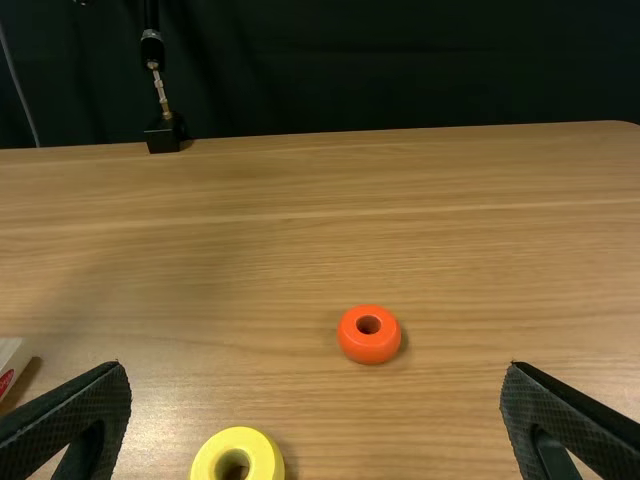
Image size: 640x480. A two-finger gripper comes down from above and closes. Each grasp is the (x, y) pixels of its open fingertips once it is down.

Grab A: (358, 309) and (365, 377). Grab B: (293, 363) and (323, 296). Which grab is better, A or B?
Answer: A

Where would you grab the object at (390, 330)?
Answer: [[323, 338], [414, 346]]

